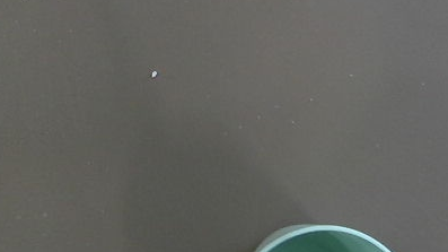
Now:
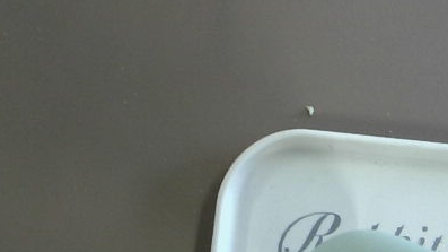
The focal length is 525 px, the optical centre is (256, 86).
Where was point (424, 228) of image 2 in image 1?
out of view
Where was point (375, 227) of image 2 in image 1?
out of view
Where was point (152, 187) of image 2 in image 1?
out of view
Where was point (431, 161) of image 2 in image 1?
out of view
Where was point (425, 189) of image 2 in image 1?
out of view
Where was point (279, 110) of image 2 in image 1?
out of view
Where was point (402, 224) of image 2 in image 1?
out of view
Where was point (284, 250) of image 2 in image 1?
out of view
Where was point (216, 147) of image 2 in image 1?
out of view
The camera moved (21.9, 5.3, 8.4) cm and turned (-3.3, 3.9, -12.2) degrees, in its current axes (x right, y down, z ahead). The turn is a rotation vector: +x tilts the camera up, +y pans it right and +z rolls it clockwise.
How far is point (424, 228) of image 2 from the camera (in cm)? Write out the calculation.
Match in image 1: out of view, so can't triangulate
Depth: about 23.7 cm
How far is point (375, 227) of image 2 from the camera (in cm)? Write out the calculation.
Match in image 1: out of view, so can't triangulate
Depth: about 23.5 cm
